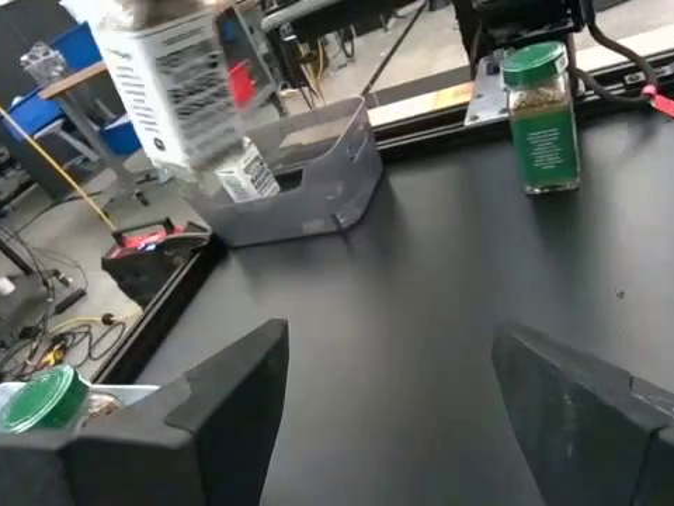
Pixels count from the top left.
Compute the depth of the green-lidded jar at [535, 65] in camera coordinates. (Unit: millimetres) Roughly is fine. 309
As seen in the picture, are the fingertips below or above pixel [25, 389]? above
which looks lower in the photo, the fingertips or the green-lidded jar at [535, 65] the fingertips
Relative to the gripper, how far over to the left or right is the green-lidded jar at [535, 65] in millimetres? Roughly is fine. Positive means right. 115
